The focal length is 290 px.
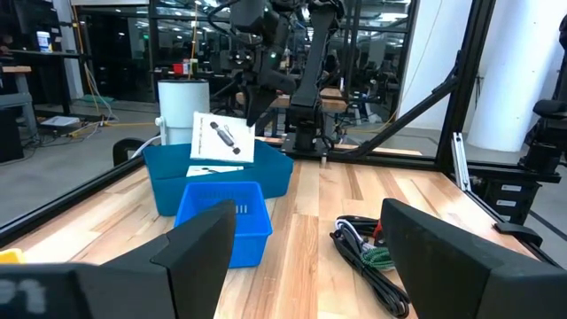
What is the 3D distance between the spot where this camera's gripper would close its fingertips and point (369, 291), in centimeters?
27.5

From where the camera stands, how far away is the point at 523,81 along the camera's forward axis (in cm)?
316.6

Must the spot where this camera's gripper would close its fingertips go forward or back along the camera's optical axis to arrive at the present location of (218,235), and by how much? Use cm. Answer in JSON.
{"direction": "back", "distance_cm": 2.4}

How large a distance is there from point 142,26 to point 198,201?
4.808 m

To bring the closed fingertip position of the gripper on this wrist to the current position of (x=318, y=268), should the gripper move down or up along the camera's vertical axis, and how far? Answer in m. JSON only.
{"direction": "down", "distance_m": 0.117}

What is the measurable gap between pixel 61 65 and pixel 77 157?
151.4 centimetres

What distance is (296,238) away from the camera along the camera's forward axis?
1.398 ft

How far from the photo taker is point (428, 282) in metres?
0.078

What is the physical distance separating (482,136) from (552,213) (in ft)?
4.143

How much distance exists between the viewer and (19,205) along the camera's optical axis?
2.015 meters

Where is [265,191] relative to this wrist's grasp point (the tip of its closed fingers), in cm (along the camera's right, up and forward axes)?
(-4.8, -3.6, 42.6)

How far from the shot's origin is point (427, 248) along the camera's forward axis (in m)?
0.078

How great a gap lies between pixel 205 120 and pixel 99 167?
9.130ft

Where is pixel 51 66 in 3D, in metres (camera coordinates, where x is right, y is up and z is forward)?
(-2.955, 1.206, 3.590)

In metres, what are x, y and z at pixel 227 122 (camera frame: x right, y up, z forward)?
(-0.107, 0.073, 0.529)

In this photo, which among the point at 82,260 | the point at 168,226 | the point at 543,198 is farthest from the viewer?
the point at 543,198

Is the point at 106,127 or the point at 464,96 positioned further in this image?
the point at 106,127

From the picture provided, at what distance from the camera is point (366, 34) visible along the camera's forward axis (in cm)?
394.2

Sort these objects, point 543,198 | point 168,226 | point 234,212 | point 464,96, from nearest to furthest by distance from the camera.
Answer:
point 234,212
point 168,226
point 464,96
point 543,198

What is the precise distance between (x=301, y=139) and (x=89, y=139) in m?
3.766

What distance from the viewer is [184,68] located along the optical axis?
3.496 meters

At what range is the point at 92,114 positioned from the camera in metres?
4.211

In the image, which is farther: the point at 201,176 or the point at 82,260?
the point at 201,176

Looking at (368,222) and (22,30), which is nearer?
(368,222)

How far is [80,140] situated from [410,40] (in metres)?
4.464

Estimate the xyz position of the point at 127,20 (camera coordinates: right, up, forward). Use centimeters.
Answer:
(-236.9, 211.6, 425.1)

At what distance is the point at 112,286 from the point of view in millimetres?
42
